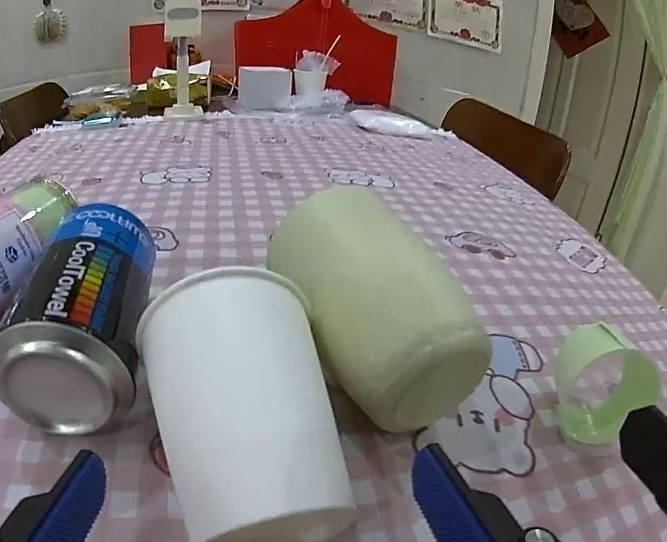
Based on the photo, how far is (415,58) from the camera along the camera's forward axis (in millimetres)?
1233

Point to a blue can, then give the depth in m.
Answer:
(79, 325), 0.128 m

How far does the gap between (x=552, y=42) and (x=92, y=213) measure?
2.487 metres

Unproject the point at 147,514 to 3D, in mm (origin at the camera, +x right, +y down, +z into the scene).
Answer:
(-68, 91, 129)

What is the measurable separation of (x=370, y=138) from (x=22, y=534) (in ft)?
2.298

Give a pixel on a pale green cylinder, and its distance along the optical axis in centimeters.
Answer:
(378,311), 16.4 centimeters

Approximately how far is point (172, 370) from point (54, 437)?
0.270ft

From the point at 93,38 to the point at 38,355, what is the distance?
4.128 feet

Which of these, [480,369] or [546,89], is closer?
[480,369]

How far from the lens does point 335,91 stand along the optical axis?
2.714ft

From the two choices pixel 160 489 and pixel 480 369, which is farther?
pixel 480 369

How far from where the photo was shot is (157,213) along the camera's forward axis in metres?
0.348

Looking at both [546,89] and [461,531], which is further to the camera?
[546,89]

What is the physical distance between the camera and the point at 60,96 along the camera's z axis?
2.849 feet

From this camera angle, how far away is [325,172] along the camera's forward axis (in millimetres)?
496

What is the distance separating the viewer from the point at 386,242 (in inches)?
7.29

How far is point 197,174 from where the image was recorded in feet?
1.457

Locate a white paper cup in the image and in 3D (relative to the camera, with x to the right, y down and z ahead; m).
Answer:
(247,407), at (-0.025, 0.040, 0.117)

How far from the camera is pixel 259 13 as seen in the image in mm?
1068

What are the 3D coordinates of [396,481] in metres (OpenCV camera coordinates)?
(0.030, 0.088, 0.163)
